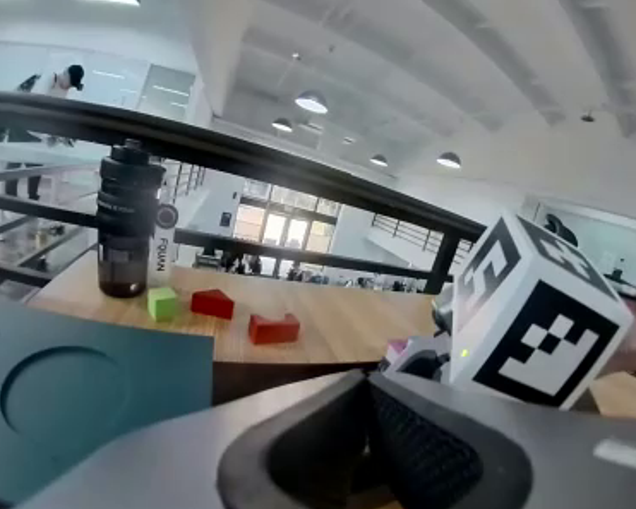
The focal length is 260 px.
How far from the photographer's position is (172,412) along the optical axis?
0.134 m

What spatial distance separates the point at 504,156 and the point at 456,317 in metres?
6.487

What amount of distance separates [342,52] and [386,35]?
92.8 cm

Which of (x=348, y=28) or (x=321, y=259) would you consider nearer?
(x=321, y=259)

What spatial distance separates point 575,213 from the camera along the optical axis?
149.33 inches

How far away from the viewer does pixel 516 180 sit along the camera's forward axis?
14.469ft

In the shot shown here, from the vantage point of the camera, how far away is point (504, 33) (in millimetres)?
2227

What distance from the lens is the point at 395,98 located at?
502.2 cm

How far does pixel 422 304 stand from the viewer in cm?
63.8

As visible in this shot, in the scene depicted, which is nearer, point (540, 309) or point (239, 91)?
point (540, 309)

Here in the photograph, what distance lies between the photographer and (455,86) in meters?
3.995

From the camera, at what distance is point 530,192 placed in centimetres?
415.1

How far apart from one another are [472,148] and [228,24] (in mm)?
5766

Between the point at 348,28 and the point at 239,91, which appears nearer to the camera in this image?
the point at 348,28

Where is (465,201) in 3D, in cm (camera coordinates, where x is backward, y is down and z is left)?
(-563.7, -131.3, -360.4)

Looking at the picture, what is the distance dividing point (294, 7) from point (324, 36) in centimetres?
74.8

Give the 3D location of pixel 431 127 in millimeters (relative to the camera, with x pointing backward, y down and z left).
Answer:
(-5810, -3297, -2849)

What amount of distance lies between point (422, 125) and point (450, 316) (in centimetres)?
696.3

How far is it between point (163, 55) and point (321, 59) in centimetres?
290.3

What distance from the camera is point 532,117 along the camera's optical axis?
12.451 ft

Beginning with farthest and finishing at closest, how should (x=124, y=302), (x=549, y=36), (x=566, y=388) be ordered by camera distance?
(x=549, y=36) → (x=124, y=302) → (x=566, y=388)

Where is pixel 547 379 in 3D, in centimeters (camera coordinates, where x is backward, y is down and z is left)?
(-8.5, 6.0, -10.4)

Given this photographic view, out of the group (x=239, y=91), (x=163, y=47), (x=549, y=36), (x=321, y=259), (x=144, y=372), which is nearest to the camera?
(x=144, y=372)
